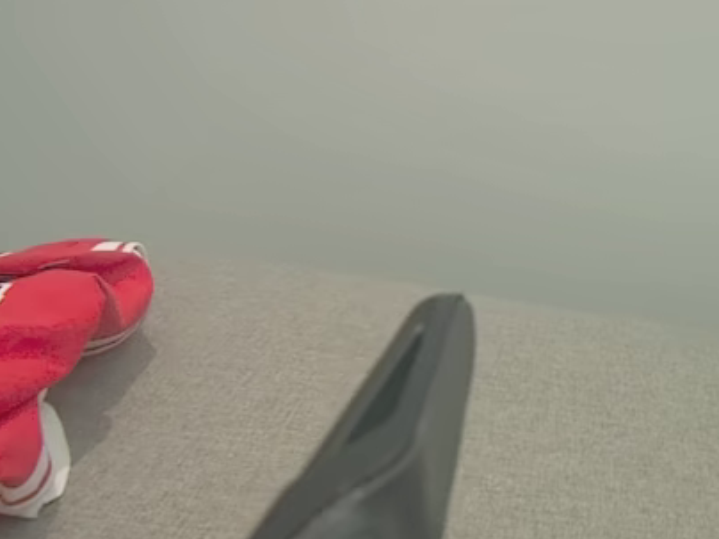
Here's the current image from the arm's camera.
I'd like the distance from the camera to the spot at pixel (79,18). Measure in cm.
79.5 cm
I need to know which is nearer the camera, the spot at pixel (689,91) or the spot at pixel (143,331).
the spot at pixel (143,331)
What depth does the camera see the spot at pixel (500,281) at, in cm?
79.1 cm
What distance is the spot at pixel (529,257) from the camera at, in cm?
77.5 cm
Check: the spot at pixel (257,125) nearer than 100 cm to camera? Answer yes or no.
yes
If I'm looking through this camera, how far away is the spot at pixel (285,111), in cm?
77.9 cm
